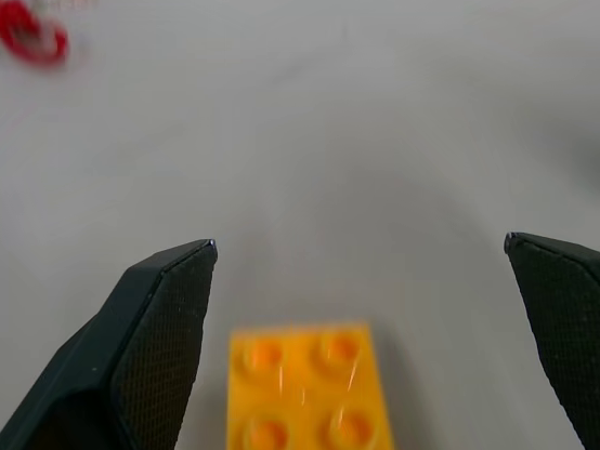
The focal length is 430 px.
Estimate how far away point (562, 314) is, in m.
0.078
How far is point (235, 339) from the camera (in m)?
0.111
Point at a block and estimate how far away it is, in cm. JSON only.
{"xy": [309, 407], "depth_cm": 10.0}
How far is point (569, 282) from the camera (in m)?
0.077
